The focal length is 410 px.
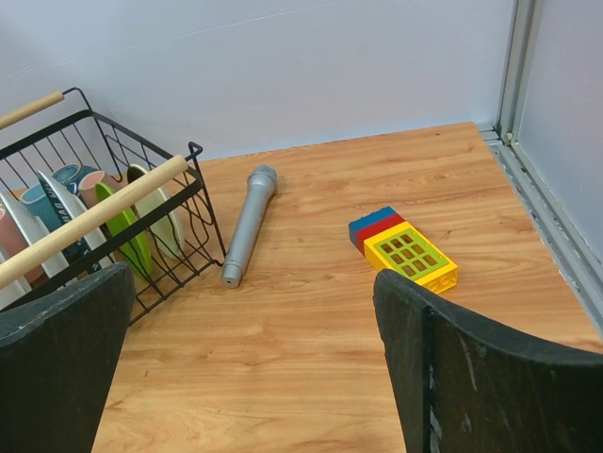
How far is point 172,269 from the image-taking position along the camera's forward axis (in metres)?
0.58

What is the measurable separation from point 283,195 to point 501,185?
326 mm

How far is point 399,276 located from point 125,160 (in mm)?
801

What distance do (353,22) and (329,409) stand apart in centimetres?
56.4

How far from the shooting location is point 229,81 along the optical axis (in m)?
0.71

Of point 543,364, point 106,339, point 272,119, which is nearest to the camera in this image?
point 543,364

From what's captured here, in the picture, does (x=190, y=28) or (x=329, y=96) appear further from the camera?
(x=329, y=96)

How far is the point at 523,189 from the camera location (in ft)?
2.02

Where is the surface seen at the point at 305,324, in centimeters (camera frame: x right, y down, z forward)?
(0.4, 11.5, 48.1)

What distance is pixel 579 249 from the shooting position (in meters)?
0.54

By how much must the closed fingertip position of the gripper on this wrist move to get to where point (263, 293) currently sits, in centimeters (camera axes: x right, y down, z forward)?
(-3.2, 7.0, 37.7)

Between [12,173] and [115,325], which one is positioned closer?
[115,325]

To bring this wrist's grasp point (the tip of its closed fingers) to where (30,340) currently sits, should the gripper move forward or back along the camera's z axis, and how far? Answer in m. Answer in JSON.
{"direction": "back", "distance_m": 0.067}

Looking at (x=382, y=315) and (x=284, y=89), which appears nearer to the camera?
(x=382, y=315)

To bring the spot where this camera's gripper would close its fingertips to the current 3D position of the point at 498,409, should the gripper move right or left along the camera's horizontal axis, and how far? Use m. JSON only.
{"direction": "right", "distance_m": 0.051}

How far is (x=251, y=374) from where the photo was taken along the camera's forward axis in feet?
1.45

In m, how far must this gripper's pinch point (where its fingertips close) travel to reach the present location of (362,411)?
0.31

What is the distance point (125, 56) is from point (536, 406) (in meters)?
0.78

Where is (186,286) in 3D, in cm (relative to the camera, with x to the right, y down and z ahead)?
(-16.3, 8.4, 55.7)

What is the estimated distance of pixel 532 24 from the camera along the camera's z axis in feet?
2.04

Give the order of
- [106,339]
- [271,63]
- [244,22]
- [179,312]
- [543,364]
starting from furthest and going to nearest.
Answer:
[271,63] → [244,22] → [179,312] → [106,339] → [543,364]

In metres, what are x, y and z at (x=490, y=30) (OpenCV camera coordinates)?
(0.295, -0.307, 0.654)

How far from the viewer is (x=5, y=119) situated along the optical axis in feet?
2.10

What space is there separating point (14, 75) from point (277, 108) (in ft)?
1.64

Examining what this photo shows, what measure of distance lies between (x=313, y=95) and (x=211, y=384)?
0.51 m

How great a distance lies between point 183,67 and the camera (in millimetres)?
696

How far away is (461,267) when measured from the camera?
1.662 feet
